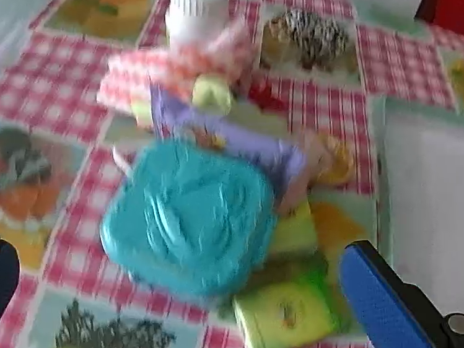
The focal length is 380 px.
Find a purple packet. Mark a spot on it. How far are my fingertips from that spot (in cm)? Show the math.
Where the fingertips would meet: pixel (175, 233), depth ≈ 13.1 cm
Purple packet: pixel (279, 160), depth ≈ 20.4 cm
Ahead = object depth - fingertip depth = 20.4 - 13.1 = 7.3 cm
Right of the fingertips ≈ 5.7 cm
Down from the fingertips ≈ -2.1 cm
Distance = sqrt(ahead^2 + right^2 + down^2) = sqrt(7.3^2 + 5.7^2 + (-2.1)^2) = 9.5 cm
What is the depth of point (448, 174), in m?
0.29
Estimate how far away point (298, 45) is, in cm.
37.8
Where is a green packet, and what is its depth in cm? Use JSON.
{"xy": [279, 316], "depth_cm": 21.4}
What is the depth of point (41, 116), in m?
0.33
